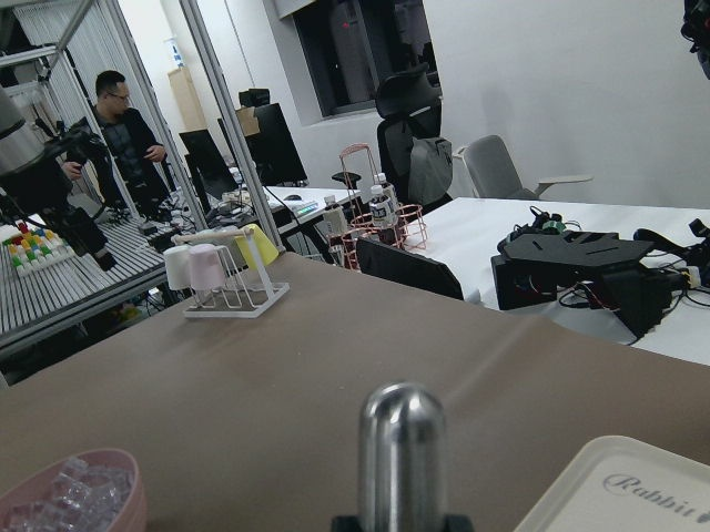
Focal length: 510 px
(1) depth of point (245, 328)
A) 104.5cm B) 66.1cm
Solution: A) 104.5cm
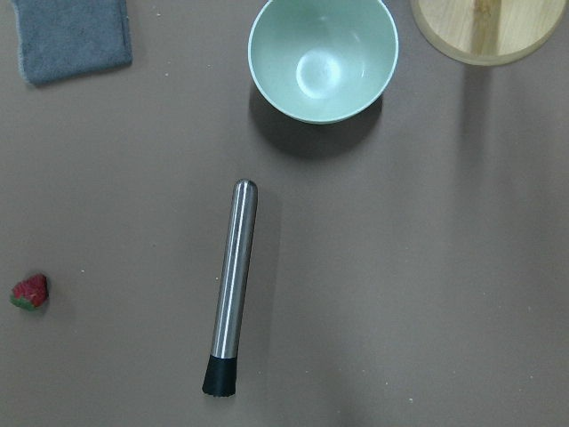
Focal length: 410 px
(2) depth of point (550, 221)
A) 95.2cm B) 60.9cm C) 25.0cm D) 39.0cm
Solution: D) 39.0cm
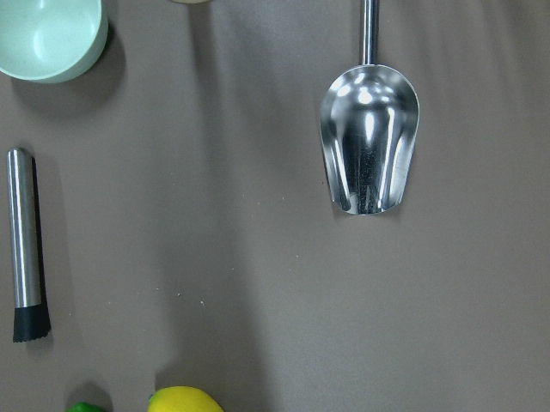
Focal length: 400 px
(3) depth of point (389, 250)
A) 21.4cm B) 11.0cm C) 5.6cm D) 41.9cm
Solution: D) 41.9cm
